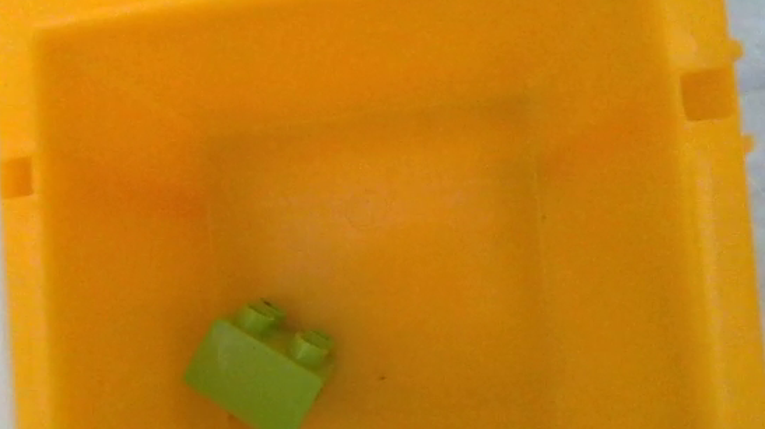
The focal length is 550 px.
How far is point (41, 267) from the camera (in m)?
0.10
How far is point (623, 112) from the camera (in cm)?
9.3
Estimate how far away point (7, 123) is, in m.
0.10
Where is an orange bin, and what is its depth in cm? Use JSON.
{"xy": [83, 99], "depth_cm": 10.6}
